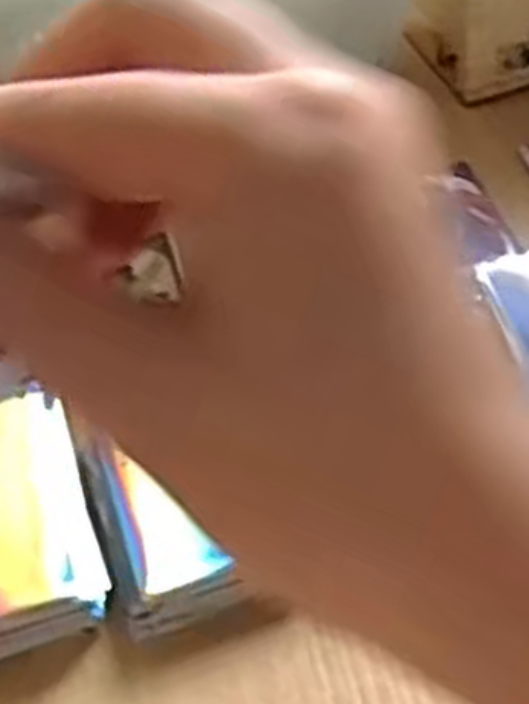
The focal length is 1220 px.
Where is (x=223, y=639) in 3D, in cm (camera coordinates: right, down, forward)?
(-1.4, 10.0, 43.2)

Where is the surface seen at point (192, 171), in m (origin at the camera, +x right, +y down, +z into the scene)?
(-0.010, -0.026, 0.177)

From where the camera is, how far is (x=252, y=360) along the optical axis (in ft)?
0.581

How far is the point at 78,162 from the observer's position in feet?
0.606

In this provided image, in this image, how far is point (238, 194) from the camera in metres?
0.174

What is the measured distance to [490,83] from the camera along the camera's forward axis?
630 millimetres

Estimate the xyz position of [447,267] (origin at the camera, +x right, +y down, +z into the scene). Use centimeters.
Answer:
(2.6, -1.2, 17.4)

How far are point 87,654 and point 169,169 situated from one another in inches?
11.53

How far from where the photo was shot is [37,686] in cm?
42.9

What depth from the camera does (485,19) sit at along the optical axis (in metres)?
0.604

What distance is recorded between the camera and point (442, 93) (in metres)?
0.640

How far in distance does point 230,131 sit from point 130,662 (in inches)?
11.70

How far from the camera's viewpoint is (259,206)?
0.173 m

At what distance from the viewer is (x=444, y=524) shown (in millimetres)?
184
